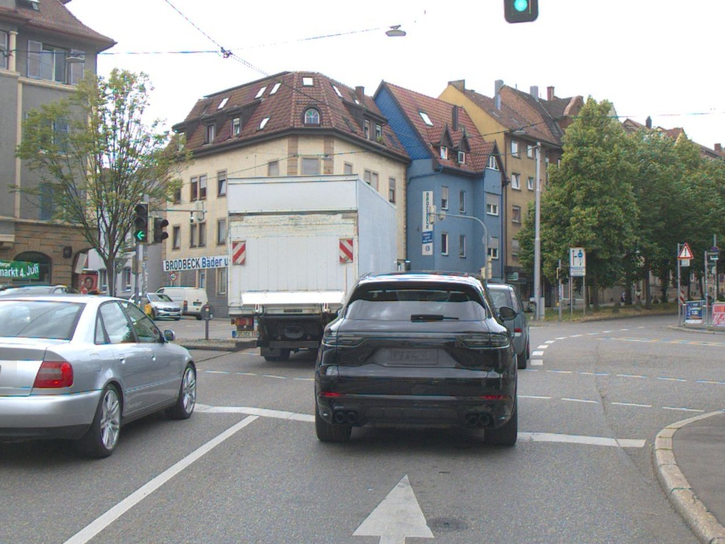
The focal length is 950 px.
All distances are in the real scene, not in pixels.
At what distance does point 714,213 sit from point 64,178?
1575 inches

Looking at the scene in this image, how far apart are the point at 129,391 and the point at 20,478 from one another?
1563 mm

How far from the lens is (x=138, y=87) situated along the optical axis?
4196cm

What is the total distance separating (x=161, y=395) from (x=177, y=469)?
216 centimetres

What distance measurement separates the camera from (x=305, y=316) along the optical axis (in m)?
17.7

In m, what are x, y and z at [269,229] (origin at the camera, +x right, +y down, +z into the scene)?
(-1.74, -0.77, 17.85)

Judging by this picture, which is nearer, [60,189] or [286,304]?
[286,304]

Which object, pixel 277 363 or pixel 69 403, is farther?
pixel 277 363

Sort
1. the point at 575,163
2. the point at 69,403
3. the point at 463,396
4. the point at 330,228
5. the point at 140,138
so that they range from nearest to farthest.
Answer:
1. the point at 69,403
2. the point at 463,396
3. the point at 330,228
4. the point at 140,138
5. the point at 575,163

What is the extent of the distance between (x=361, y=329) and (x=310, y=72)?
190 feet

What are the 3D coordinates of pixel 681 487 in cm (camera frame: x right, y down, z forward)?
(229, 148, 677)

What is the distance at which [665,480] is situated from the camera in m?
7.44

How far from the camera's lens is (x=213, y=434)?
32.0 feet

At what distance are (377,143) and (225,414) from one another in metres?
56.1

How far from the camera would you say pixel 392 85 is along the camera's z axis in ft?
238

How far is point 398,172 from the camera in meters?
69.6

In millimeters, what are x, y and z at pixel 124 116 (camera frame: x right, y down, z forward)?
(-10769, -6732, 43251)

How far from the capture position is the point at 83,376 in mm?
7688

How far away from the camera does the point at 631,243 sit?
55.9m

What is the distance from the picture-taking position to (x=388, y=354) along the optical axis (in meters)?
8.38

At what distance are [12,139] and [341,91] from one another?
90.6ft

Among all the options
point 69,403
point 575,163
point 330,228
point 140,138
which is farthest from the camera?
point 575,163
